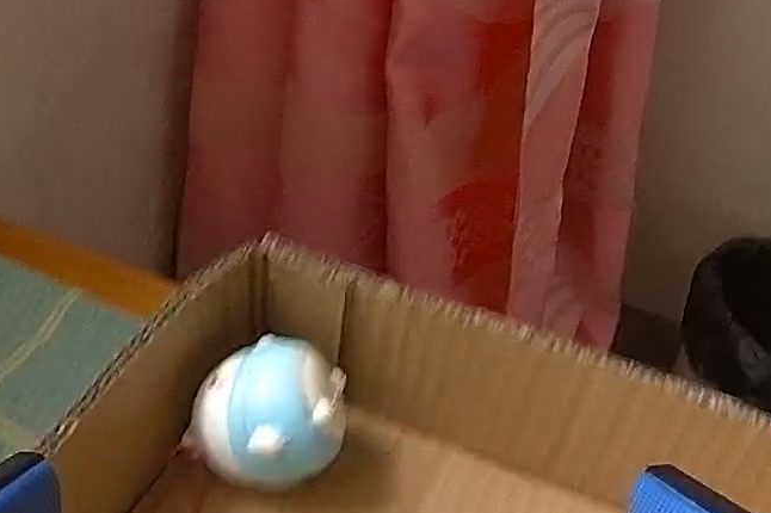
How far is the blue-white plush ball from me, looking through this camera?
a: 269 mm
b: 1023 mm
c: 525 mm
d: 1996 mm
a

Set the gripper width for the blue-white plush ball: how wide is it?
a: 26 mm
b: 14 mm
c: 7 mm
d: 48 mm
d

